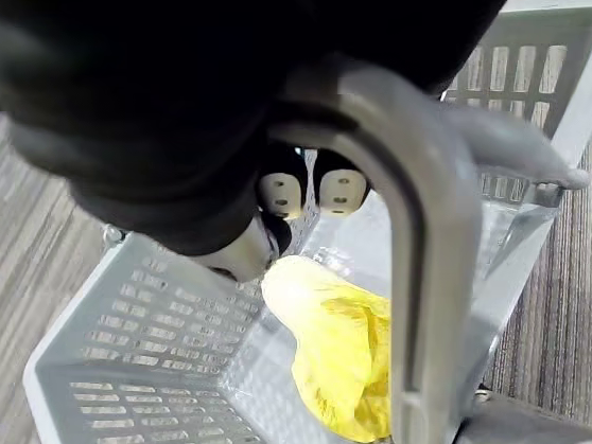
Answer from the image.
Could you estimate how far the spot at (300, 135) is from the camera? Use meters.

0.065 meters

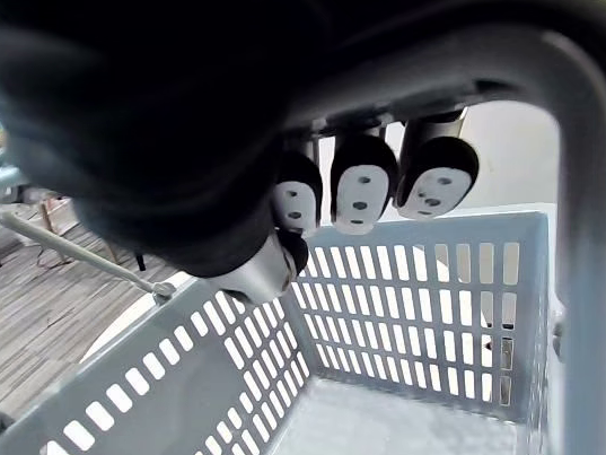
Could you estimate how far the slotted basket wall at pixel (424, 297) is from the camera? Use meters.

0.265 meters

